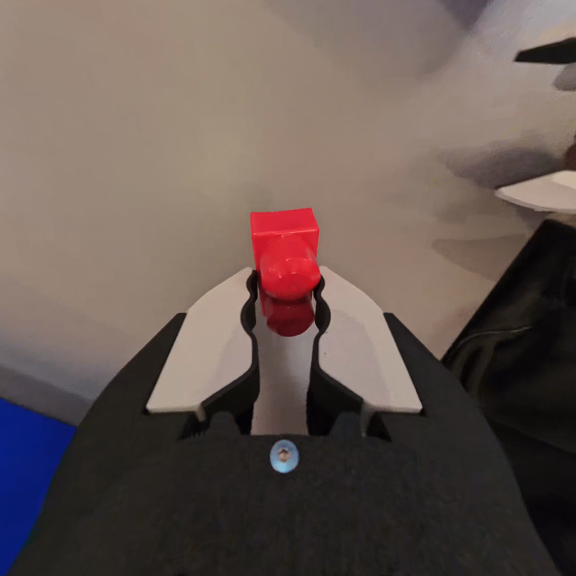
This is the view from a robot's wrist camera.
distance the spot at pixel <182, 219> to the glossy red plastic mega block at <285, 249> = 12 centimetres
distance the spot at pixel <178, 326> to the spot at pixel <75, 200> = 16 centimetres
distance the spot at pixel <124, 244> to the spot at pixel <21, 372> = 13 centimetres
